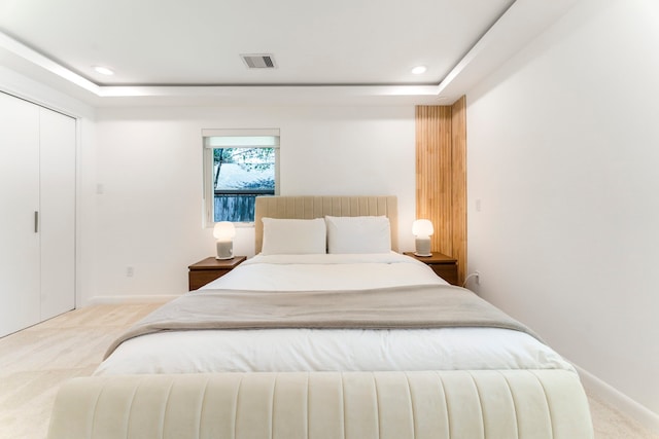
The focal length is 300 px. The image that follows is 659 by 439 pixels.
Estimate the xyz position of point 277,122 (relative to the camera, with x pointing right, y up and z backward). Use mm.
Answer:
(-612, 1139, -3490)

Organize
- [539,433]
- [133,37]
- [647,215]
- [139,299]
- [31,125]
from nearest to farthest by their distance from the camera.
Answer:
1. [539,433]
2. [647,215]
3. [133,37]
4. [31,125]
5. [139,299]

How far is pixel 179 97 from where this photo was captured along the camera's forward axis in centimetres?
316

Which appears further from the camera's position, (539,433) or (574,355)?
(574,355)

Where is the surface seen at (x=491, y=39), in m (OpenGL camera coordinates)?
(1.20, 1.33, -2.19)

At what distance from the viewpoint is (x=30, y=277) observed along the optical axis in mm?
2816

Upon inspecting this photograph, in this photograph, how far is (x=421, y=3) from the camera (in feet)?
6.34

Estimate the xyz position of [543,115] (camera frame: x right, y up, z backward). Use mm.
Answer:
(1530, 745, -2123)

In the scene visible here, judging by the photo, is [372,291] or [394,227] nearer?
[372,291]

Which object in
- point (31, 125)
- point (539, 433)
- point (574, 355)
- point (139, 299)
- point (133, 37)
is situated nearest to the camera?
point (539, 433)

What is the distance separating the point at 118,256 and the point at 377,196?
3.10 m

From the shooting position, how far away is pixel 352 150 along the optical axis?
3510 millimetres

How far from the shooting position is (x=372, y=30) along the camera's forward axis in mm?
2219

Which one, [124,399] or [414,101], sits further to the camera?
[414,101]

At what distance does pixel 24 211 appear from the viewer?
109 inches

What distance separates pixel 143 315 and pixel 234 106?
250cm

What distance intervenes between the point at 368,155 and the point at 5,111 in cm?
343

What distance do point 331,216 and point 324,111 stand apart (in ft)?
4.10

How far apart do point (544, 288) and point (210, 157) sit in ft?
11.7

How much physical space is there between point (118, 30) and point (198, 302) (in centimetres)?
214

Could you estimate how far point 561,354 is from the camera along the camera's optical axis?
198cm

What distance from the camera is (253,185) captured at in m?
3.66

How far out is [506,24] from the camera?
79.7 inches
